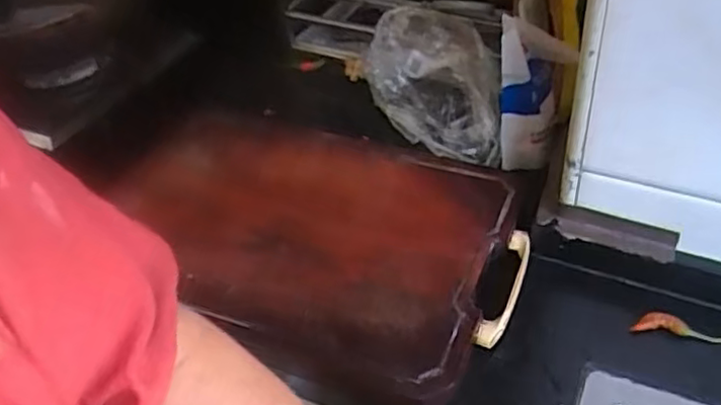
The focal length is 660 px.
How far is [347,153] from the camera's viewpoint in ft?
2.30

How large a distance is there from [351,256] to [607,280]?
225 millimetres

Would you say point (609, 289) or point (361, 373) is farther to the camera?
point (609, 289)

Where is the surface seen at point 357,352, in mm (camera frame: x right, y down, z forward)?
(-1, 118, 529)

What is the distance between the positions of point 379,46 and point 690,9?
16.27 inches

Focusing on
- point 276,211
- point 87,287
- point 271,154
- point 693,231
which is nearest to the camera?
point 87,287

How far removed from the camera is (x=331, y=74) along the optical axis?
2.849 feet

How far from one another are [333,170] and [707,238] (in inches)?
13.93

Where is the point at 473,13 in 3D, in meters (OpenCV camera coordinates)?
(0.137, -0.229, 0.788)

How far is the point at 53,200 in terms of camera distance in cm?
29.8

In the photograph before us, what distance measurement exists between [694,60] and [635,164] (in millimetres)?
102

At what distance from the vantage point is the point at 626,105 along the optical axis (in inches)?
19.00

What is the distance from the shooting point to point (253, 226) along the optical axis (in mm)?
637

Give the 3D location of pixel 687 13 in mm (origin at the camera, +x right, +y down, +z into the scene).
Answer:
(210, -121, 407)

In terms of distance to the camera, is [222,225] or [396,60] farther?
[396,60]

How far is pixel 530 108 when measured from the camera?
2.097 ft

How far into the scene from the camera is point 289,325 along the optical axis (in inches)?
22.05

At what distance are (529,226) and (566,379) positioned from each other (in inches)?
5.54

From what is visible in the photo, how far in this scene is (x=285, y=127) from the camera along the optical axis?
778mm

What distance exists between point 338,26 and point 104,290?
590 millimetres

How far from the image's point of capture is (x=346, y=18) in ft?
2.77

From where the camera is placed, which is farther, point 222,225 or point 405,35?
point 405,35

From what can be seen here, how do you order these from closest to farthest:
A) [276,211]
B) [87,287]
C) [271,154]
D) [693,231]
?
[87,287], [693,231], [276,211], [271,154]
